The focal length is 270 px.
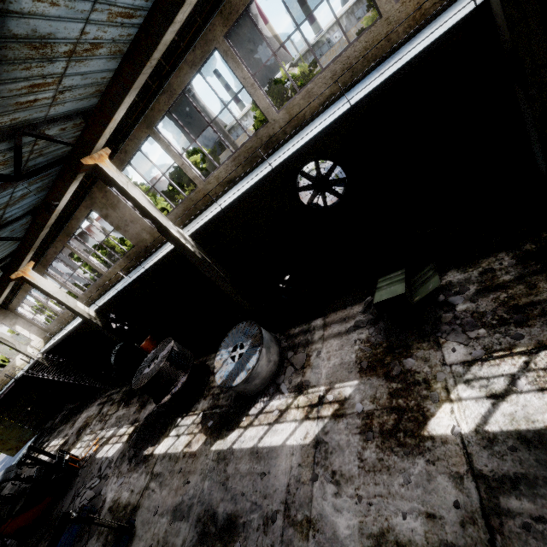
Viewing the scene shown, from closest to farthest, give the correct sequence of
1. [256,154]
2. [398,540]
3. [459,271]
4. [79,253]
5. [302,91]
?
[398,540] < [459,271] < [302,91] < [256,154] < [79,253]

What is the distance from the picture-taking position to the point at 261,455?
6449 millimetres

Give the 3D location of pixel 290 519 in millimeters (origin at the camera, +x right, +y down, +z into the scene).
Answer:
(310, 4566, 5082)

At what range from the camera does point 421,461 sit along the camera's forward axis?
14.4 ft

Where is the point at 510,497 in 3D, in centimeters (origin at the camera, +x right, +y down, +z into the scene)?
(306, 288, 353)

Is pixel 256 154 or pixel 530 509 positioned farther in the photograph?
pixel 256 154

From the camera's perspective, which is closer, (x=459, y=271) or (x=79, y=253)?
(x=459, y=271)

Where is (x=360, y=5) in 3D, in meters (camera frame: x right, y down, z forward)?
(12.01, -37.11, 37.88)

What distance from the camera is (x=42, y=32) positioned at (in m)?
6.07

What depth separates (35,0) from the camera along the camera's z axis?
17.7 ft

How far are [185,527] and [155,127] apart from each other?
1255 centimetres

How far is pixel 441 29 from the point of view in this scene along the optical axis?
230 inches

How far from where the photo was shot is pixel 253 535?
5316 mm

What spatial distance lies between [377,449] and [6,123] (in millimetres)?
12044

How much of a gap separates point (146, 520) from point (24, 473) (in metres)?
16.3

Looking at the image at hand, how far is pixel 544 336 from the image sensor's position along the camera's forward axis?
445cm

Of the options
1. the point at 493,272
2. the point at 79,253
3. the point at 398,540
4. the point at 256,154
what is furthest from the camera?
the point at 79,253

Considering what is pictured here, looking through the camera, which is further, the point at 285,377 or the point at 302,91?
the point at 302,91

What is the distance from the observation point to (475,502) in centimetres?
369

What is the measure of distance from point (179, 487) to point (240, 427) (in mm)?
2342

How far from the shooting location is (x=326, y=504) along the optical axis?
4.86 meters

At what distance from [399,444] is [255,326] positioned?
470 cm

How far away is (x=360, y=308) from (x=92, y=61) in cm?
1071
